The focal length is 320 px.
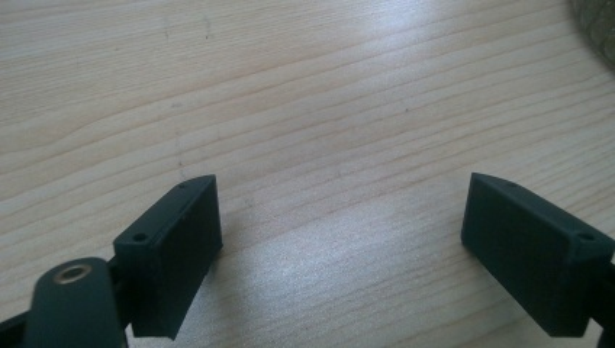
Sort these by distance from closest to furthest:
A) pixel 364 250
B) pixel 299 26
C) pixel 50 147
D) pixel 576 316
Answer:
pixel 576 316
pixel 364 250
pixel 50 147
pixel 299 26

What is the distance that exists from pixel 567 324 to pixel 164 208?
89mm

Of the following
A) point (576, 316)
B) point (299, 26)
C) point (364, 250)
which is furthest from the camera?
point (299, 26)

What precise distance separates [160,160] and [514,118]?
0.471 feet

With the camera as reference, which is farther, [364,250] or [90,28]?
[90,28]

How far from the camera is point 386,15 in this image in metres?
0.159

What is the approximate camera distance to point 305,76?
0.141 meters

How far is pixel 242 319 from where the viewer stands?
9.6 cm

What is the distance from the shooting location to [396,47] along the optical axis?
0.487 feet

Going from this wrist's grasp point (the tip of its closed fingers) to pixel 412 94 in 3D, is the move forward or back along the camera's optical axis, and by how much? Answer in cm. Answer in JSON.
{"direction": "forward", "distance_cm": 2.2}

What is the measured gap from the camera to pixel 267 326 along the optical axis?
95 mm

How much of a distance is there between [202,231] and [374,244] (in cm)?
5.6

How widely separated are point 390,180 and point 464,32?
92mm

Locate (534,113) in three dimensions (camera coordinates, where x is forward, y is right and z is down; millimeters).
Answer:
(128, 94, -25)

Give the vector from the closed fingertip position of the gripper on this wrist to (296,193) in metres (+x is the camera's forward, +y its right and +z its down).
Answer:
(0.002, -0.014, 0.001)

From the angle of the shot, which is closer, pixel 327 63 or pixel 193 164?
pixel 193 164

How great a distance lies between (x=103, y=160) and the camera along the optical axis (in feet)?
0.404

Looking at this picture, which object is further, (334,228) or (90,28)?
(90,28)

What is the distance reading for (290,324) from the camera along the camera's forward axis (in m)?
0.095

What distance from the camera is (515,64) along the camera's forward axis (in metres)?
0.141

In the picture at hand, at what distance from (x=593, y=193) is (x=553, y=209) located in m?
0.065

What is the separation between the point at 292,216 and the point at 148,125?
0.240 ft

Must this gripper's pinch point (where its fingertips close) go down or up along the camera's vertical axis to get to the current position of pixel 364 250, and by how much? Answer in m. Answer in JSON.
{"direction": "down", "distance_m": 0.019}

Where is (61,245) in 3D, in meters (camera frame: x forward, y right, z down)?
(0.108, -0.085, 0.025)

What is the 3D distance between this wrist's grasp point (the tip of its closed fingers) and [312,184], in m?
0.010

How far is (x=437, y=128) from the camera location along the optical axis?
12.6 centimetres

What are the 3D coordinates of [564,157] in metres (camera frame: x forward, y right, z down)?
(0.119, 0.098, -0.006)
